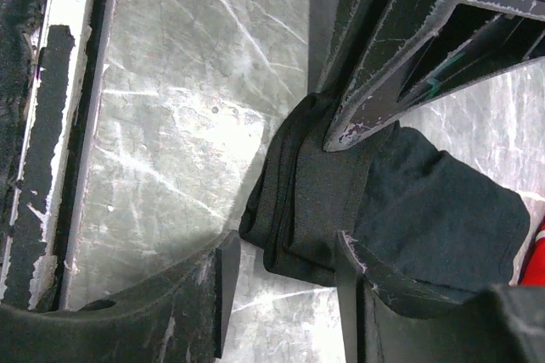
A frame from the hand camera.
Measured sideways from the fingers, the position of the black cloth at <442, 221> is 3.6 inches right.
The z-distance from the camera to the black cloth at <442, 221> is 8.6 inches.
